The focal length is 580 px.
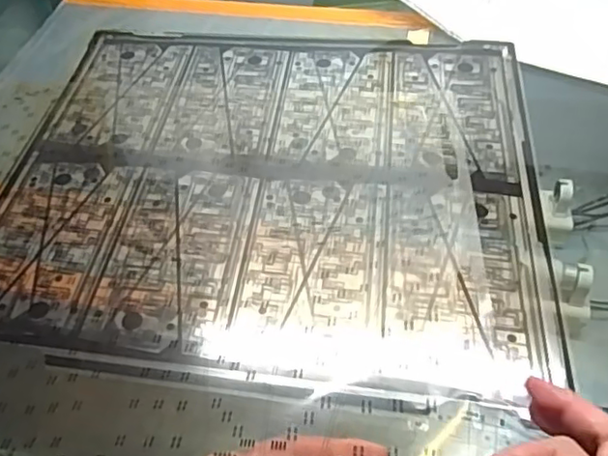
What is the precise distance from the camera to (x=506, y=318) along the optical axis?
38.0cm

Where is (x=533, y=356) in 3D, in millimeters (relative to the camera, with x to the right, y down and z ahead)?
(137, 77, 365)

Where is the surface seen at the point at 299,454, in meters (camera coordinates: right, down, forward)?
(-0.003, 0.105, 0.280)

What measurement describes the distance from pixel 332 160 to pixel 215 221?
0.356 feet

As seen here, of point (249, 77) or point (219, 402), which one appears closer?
point (219, 402)

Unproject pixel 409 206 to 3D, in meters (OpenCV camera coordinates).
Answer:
(0.077, -0.017, 0.435)

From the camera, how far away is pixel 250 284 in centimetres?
39.7

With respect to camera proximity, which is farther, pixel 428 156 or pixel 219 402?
pixel 428 156

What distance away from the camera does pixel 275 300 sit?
39.0 cm

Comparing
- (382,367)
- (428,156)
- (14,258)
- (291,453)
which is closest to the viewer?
(291,453)

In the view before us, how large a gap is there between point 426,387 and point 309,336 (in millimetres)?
75

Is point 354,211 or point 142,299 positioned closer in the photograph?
point 142,299

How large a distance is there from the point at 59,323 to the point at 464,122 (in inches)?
13.79

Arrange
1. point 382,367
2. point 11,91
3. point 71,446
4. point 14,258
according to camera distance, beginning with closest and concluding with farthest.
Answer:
point 71,446, point 382,367, point 14,258, point 11,91

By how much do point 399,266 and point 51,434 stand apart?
237mm

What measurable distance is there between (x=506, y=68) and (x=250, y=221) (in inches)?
11.21

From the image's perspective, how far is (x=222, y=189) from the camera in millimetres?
452

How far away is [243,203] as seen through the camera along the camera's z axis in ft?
1.453

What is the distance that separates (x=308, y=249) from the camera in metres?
0.414

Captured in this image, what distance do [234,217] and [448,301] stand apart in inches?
6.37

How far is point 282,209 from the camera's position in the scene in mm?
438

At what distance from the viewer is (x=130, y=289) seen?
0.399m

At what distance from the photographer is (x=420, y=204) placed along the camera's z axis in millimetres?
437
